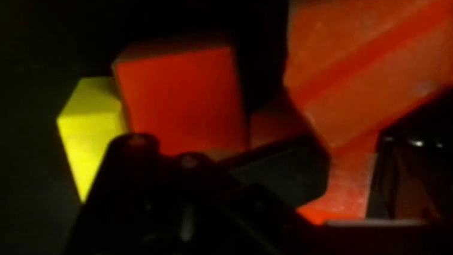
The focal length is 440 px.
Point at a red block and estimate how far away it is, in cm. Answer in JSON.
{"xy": [175, 74], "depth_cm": 12.9}
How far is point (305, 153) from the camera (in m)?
0.126
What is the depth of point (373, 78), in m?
0.121
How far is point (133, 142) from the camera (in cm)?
11.8
